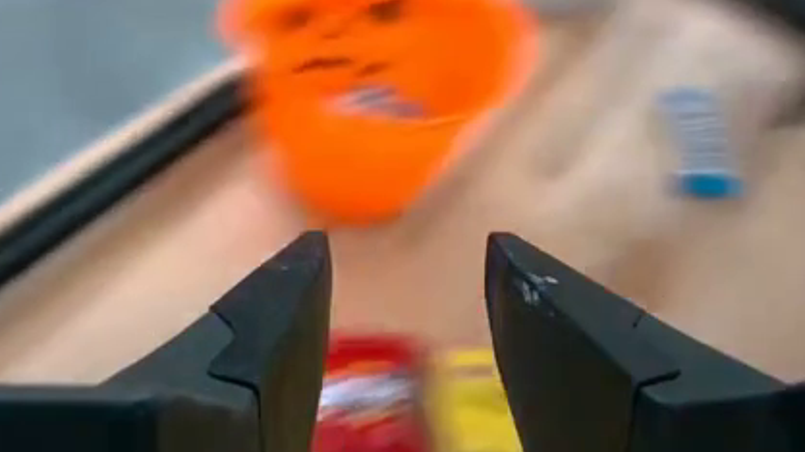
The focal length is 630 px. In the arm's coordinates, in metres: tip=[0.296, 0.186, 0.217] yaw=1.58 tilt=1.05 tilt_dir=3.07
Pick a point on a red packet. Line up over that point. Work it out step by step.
Red packet: at (369, 406)
Where the gripper would land: below the picture
Error right in the picture ≈ 0.026 m
Error up in the picture ≈ 0.046 m
Picture right, in the arm's axes = (cos(yaw), sin(yaw)) = (cos(1.58), sin(1.58)) = (-0.009, 1.000)
Picture up, in the arm's axes = (-sin(yaw), cos(yaw)) = (-1.000, -0.009)
Move = error right × picture right + error up × picture up = 0.026 × (-0.009, 1.000) + 0.046 × (-1.000, -0.009) = (-0.046, 0.026) m
New position = tip + move = (0.296, 0.186) + (-0.046, 0.026) = (0.250, 0.212) m
Length of the move = √((-0.046)² + 0.026²) = 0.053 m
Lined up before the move (within 0.02 m)? 0.053 ≥ 0.02, so no
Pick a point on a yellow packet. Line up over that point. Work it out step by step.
Yellow packet: at (470, 420)
Where the gripper would land: below the picture
Error right in the picture ≈ 0.077 m
Error up in the picture ≈ 0.043 m
Picture right, in the arm's axes = (cos(yaw), sin(yaw)) = (cos(1.58), sin(1.58)) = (-0.009, 1.000)
Picture up, in the arm's axes = (-sin(yaw), cos(yaw)) = (-1.000, -0.009)
Move = error right × picture right + error up × picture up = 0.077 × (-0.009, 1.000) + 0.043 × (-1.000, -0.009) = (-0.044, 0.077) m
New position = tip + move = (0.296, 0.186) + (-0.044, 0.077) = (0.252, 0.263) m
Length of the move = √((-0.044)² + 0.077²) = 0.089 m
Lined up before the move (within 0.02 m)? 0.089 ≥ 0.02, so no
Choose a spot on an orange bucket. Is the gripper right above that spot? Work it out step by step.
Orange bucket: at (373, 64)
Where the gripper would land: below the picture
Error right in the picture ≈ 0.026 m
Error up in the picture ≈ 0.264 m
Picture right, in the arm's axes = (cos(yaw), sin(yaw)) = (cos(1.58), sin(1.58)) = (-0.009, 1.000)
Picture up, in the arm's axes = (-sin(yaw), cos(yaw)) = (-1.000, -0.009)
Move = error right × picture right + error up × picture up = 0.026 × (-0.009, 1.000) + 0.264 × (-1.000, -0.009) = (-0.264, 0.024) m
New position = tip + move = (0.296, 0.186) + (-0.264, 0.024) = (0.032, 0.210) m
Length of the move = √((-0.264)² + 0.024²) = 0.265 m
Lined up (within 0.02 m)? 0.265 ≥ 0.02, so no
